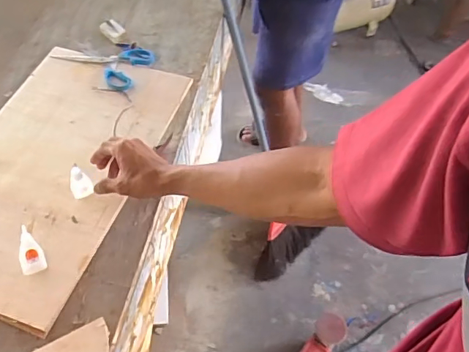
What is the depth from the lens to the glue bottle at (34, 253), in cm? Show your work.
Edge pixels: (22, 224), (36, 273)
Real span across the line of sight ~ 7.4 cm
Span in the image = sqrt((36 - 22)**2 + (273 - 224)**2) = 51 px
Focal length ~ 470 px
Distance from the camera = focal length * real span / span in the image = 470 * 7.4 / 51 = 68.2 cm
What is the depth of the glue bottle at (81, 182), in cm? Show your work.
Edge pixels: (76, 164), (76, 199)
Real span across the line of sight ~ 5.1 cm
Span in the image = 199 - 164 = 35 px
Distance from the camera = focal length * real span / span in the image = 470 * 5.1 / 35 = 68.5 cm
